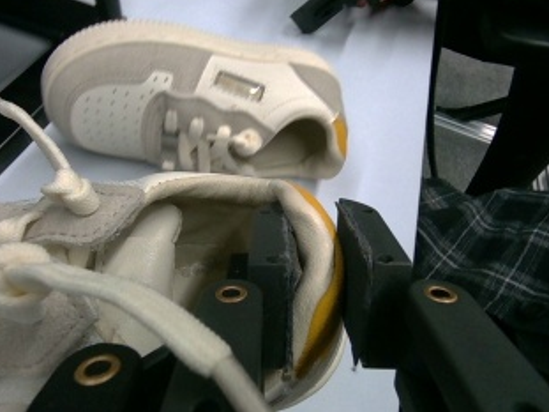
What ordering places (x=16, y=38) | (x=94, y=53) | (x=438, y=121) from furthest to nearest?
(x=438, y=121) → (x=16, y=38) → (x=94, y=53)

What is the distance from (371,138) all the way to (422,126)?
0.049 meters

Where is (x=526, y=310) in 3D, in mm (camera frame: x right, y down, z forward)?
(166, 68, 248)

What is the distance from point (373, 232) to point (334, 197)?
15.7 centimetres

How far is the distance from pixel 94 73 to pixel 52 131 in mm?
77

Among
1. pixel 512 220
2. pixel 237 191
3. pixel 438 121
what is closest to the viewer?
pixel 237 191

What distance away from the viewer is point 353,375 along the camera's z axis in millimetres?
186

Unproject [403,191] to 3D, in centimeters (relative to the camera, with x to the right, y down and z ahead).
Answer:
(8.6, -0.9, 25.4)

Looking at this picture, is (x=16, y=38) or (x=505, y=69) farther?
(x=505, y=69)

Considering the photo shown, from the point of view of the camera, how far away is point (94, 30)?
18.0 cm

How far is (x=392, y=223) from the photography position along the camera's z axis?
23.8cm

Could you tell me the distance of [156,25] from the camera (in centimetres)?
18.6

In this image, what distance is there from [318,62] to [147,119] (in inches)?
3.94

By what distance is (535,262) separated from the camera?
273 millimetres

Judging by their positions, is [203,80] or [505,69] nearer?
[203,80]

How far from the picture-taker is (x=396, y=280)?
0.074 meters

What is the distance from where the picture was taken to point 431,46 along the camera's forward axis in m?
0.360

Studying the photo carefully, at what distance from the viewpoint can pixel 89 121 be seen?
0.624 ft

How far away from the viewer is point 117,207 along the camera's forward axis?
10.3cm

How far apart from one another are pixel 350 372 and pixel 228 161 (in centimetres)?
12.2

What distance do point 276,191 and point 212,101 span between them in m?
0.089

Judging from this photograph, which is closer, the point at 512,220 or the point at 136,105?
the point at 136,105

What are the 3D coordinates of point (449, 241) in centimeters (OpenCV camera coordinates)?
(14.1, 2.8, 30.6)
